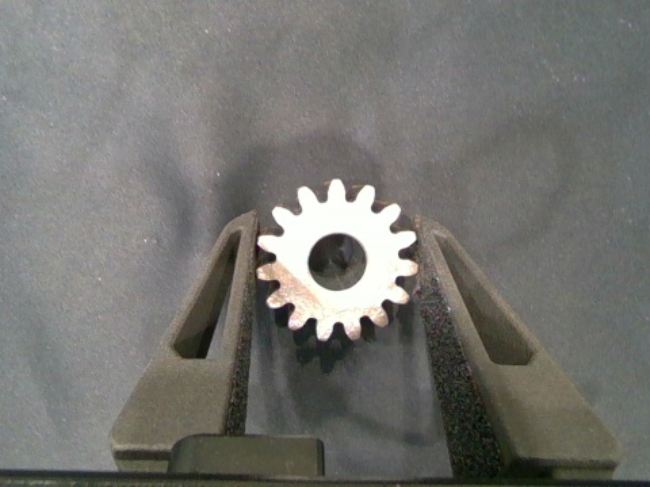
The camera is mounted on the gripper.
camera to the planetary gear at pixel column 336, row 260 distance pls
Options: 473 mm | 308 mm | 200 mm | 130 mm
130 mm
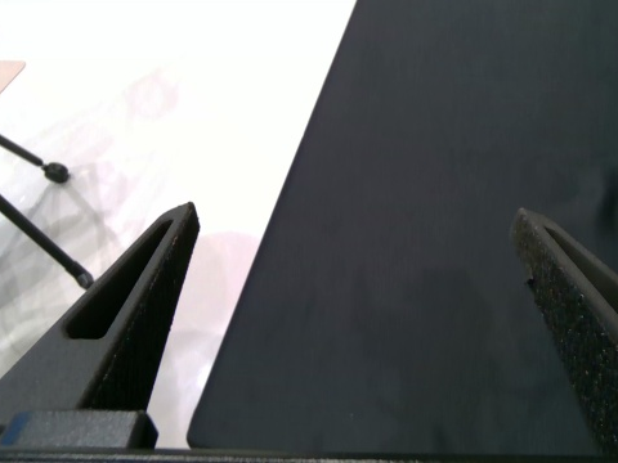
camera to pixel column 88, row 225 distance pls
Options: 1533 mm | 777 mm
1533 mm
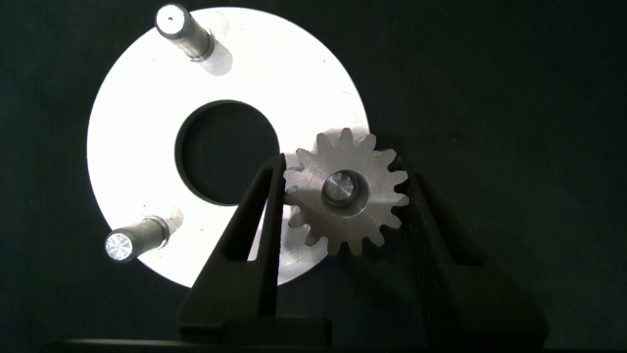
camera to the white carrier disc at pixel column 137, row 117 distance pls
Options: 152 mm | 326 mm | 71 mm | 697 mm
152 mm
